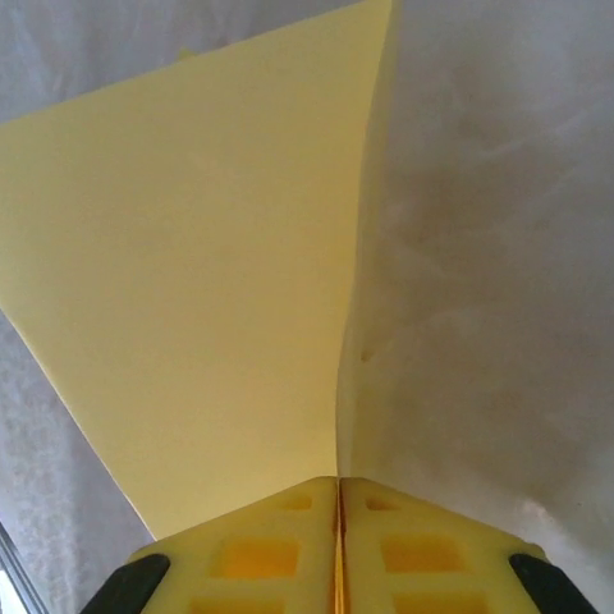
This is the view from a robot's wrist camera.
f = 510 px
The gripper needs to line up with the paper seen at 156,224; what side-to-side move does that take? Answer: left by 1.5 inches
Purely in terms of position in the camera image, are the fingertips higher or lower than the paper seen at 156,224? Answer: lower
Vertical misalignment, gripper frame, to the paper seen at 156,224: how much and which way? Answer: up by 1.7 inches
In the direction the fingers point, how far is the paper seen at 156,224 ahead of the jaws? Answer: 1.4 inches
